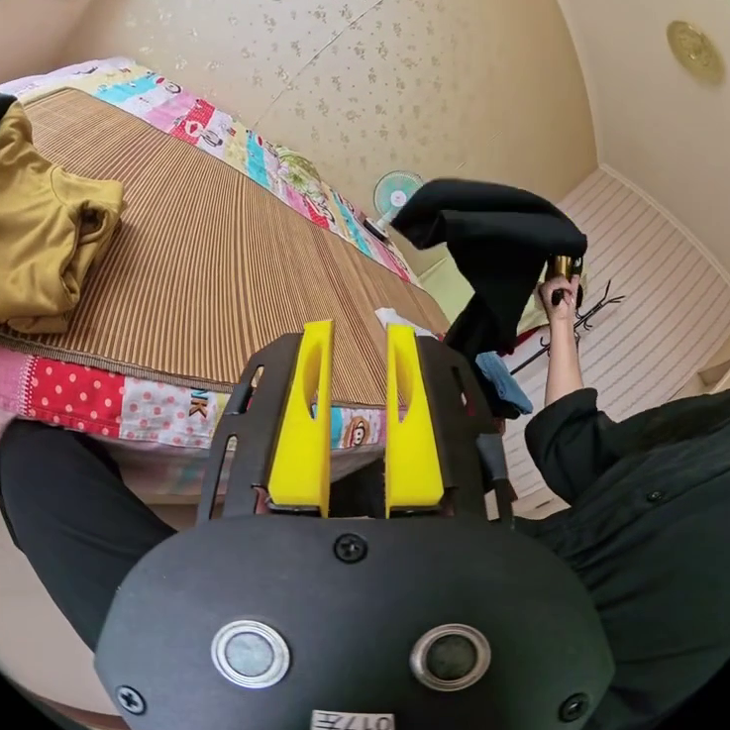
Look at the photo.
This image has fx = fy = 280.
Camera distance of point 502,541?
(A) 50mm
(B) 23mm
A
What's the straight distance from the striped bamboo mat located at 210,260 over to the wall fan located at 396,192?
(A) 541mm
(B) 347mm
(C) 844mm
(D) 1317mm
D
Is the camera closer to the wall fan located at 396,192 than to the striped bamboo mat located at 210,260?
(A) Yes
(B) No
B
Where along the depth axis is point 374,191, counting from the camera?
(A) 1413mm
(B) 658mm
A
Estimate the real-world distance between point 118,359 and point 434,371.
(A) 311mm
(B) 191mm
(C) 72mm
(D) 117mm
A
